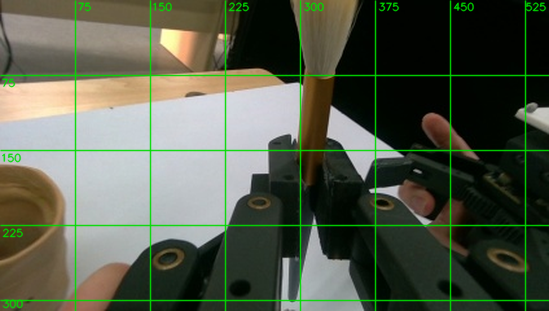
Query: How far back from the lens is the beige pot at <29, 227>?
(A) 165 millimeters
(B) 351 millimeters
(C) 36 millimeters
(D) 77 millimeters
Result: (A) 165 millimeters
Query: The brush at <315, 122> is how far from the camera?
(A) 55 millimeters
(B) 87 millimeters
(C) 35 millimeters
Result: (B) 87 millimeters
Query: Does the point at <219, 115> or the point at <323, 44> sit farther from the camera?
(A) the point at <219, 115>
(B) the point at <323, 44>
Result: (A) the point at <219, 115>
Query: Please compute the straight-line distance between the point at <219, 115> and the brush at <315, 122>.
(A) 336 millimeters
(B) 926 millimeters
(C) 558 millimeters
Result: (A) 336 millimeters
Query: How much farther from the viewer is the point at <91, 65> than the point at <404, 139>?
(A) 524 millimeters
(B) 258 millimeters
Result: (A) 524 millimeters
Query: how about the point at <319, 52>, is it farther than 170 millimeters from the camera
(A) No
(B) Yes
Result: (A) No
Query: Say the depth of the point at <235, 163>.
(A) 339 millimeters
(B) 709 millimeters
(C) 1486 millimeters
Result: (A) 339 millimeters
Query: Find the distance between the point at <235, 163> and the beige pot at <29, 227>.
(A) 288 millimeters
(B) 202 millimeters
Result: (B) 202 millimeters
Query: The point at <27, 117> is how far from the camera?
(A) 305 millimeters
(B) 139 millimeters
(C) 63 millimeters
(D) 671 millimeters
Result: (A) 305 millimeters
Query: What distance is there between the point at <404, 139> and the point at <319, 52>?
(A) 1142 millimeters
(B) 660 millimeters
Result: (A) 1142 millimeters
